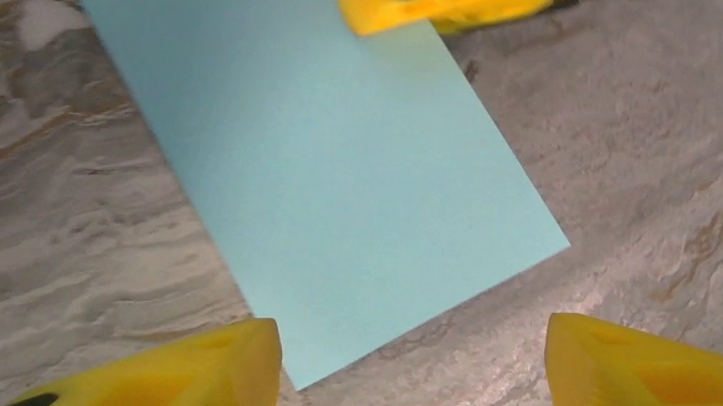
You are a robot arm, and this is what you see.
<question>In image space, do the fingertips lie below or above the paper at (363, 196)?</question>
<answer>below</answer>
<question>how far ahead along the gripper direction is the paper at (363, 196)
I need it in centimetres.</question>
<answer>5.6 centimetres</answer>
